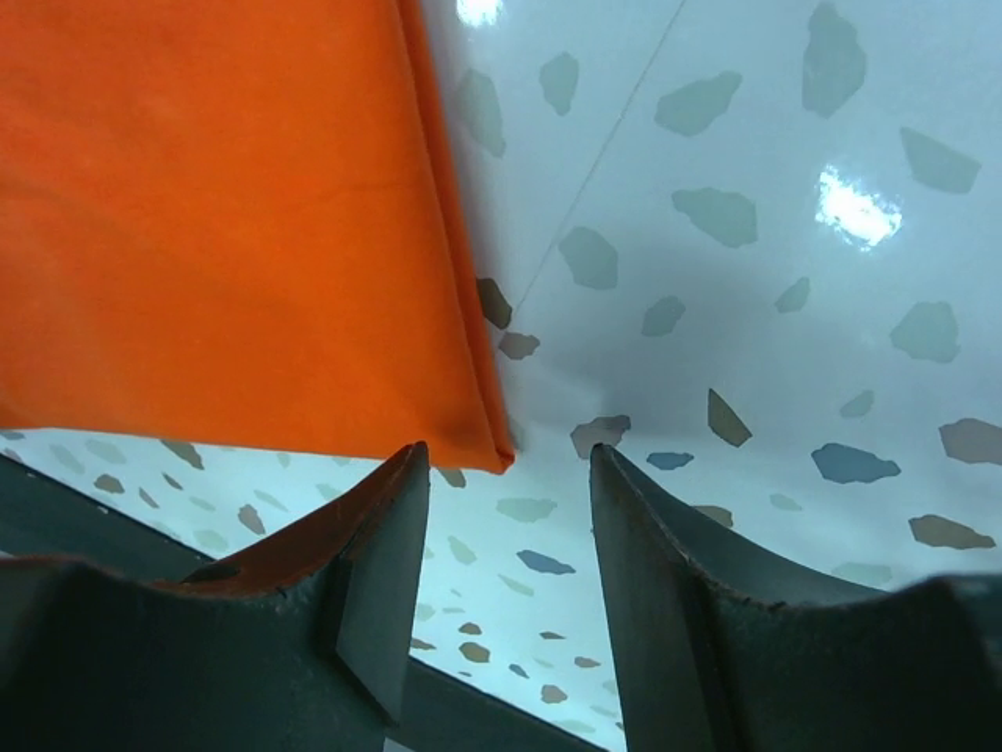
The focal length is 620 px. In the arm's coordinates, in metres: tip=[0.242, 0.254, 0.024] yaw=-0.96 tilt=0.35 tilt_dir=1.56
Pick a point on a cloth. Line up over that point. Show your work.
Cloth: pixel (235, 246)
Spot straight below the gripper: (528, 411)
Error right in the image: about -0.071 m
Error up in the image: about 0.041 m
Image right, in the arm's axes = (cos(yaw), sin(yaw)) = (cos(-0.96), sin(-0.96)) = (0.574, -0.819)
Image up, in the arm's axes = (-sin(yaw), cos(yaw)) = (0.819, 0.574)
Move = error right * image right + error up * image up = -0.071 * (0.574, -0.819) + 0.041 * (0.819, 0.574) = (-0.007, 0.082) m
New position = tip + move = (0.242, 0.254) + (-0.007, 0.082) = (0.235, 0.336) m
Length of the move = sqrt((-0.007)^2 + 0.082^2) = 0.082 m
Lined up already (within 0.02 m)? 0.082 >= 0.02, so no
